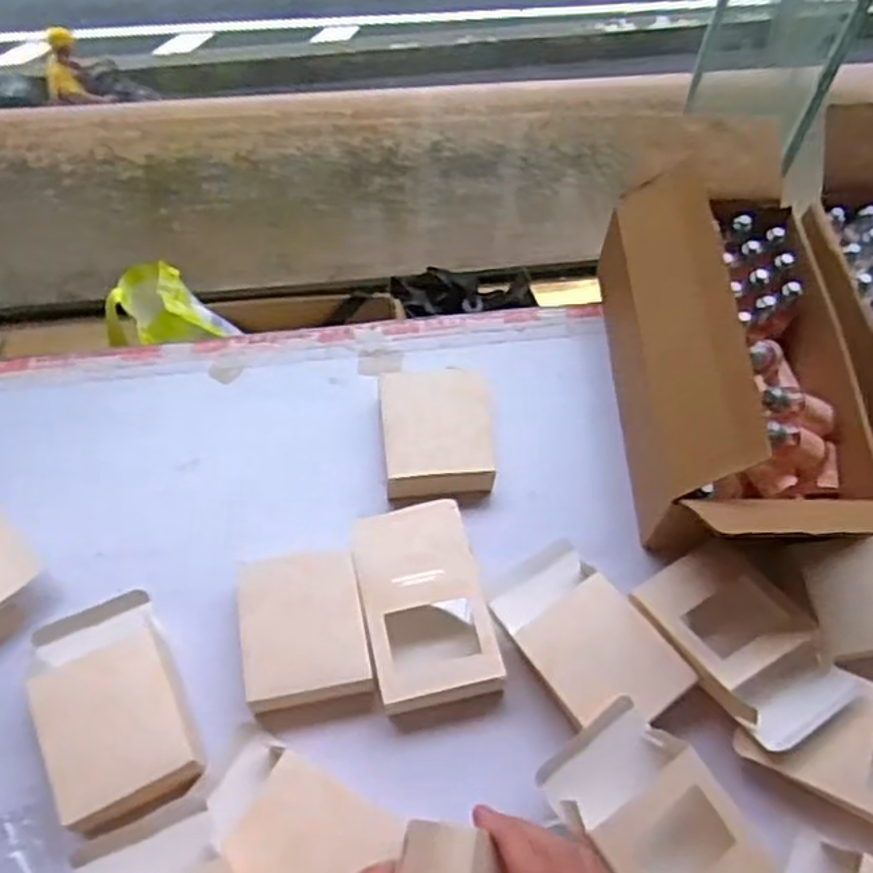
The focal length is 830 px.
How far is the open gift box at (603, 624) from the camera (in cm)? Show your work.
Endpoints: (521, 563), (656, 718)
True size ≈ 15.6 cm
Apparent size = √((656 - 521)² + (718 - 563)²) = 206 px
Depth = focal length × true size / apparent size = 830 × 15.6 / 206 = 62.9 cm
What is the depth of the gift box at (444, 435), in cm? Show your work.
Endpoints: (438, 369), (438, 497)
True size ≈ 11.3 cm
Apparent size = 497 - 369 = 128 px
Depth = focal length × true size / apparent size = 830 × 11.3 / 128 = 73.3 cm
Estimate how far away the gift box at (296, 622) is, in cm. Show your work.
Endpoints: (286, 555), (311, 704)
True size ≈ 11.5 cm
Apparent size = √((311 - 286)² + (704 - 555)²) = 151 px
Depth = focal length × true size / apparent size = 830 × 11.5 / 151 = 63.2 cm
